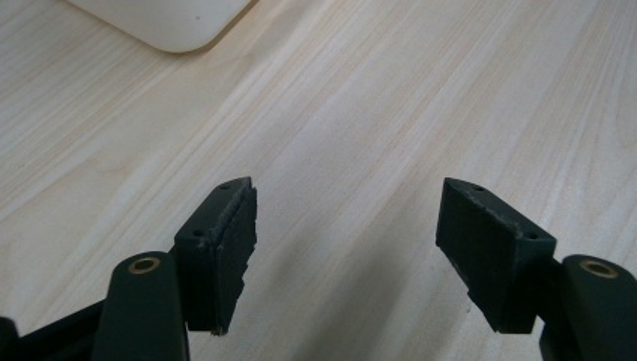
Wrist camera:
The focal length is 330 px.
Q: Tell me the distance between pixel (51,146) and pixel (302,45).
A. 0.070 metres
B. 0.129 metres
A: B
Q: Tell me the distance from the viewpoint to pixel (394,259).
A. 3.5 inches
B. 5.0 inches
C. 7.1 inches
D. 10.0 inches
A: B
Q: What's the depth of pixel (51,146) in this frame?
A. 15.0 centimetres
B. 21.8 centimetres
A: A
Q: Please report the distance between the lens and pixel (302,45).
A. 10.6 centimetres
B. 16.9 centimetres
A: B
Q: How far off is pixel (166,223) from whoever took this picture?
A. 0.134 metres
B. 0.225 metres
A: A
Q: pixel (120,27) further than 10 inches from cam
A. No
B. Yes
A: A
